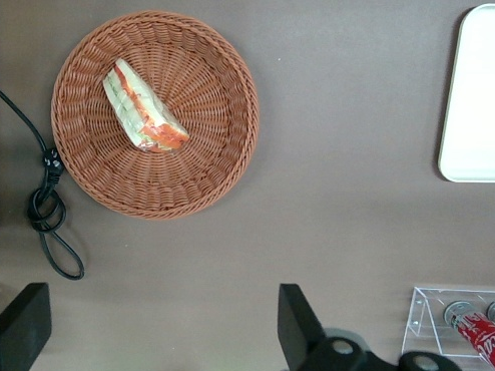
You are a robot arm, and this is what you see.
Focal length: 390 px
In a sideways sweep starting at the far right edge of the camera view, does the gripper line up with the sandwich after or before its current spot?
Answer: after
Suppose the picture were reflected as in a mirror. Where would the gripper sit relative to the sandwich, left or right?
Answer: left
